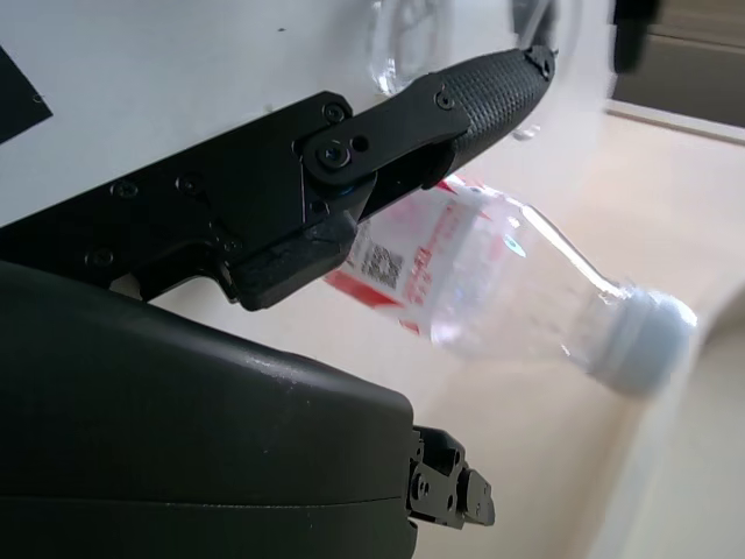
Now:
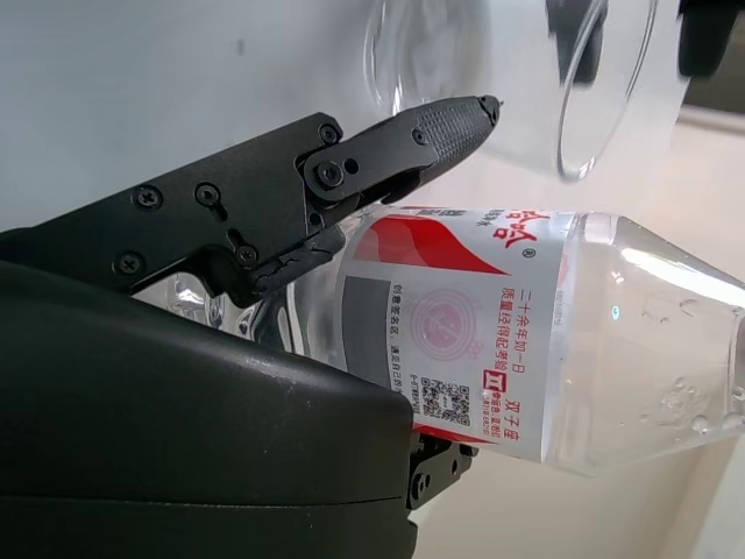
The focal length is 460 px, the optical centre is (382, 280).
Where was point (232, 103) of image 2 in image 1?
[273, 67]
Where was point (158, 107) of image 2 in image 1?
[227, 68]
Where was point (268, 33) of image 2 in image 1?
[300, 15]
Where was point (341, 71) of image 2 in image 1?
[347, 48]
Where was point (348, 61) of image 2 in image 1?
[352, 40]
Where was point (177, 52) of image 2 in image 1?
[242, 27]
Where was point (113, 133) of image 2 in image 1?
[197, 85]
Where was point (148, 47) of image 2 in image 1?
[225, 22]
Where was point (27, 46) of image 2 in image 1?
[156, 18]
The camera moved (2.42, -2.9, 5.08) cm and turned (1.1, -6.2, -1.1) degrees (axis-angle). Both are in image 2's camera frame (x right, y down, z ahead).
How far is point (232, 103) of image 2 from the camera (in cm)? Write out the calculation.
Match in image 1: (273, 67)
Lens distortion: small
With the camera's turn undone = (273, 67) rotated by (-1.1, 6.2, 1.1) degrees = (329, 80)
Parallax in x = 329 - 232 = 97 px
Pixels from centre = 329 - 382 = -53 px
Depth = (focal length * move right - pixels from centre * move ahead) / parallax = (460 * 2.42 - (-53) * 5.08) / 97 = (1113.2 - (-269.24)) / 97 = 1382.44 / 97 = 14.3 cm
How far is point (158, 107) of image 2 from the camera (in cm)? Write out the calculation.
Match in image 1: (227, 68)
Lens distortion: small
With the camera's turn undone = (227, 68) rotated by (-1.1, 6.2, 1.1) degrees = (286, 82)
Parallax in x = 286 - 158 = 128 px
Pixels from centre = 286 - 382 = -96 px
Depth = (focal length * move right - pixels from centre * move ahead) / parallax = (460 * 2.42 - (-96) * 5.08) / 128 = (1113.2 - (-487.68)) / 128 = 1600.88 / 128 = 12.5 cm
